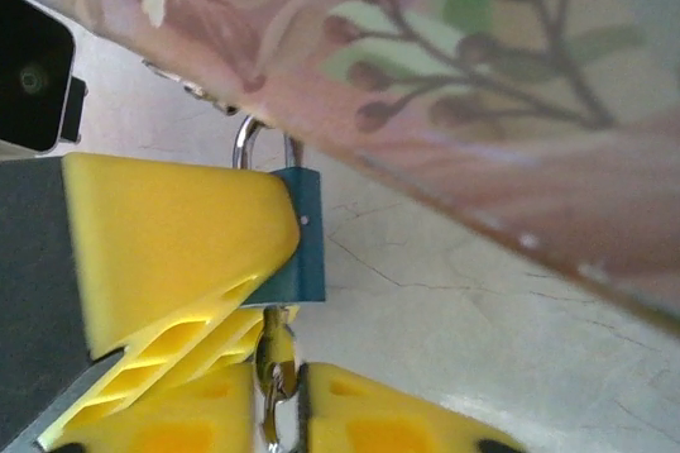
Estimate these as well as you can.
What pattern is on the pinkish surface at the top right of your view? Leaves, stems and berries
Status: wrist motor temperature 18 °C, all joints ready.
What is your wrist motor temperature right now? My wrist motor temperature is 18 °C.
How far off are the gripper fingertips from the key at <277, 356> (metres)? 0.007 m
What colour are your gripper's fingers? My gripper's fingers are yellow.
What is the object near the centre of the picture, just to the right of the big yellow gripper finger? A padlock
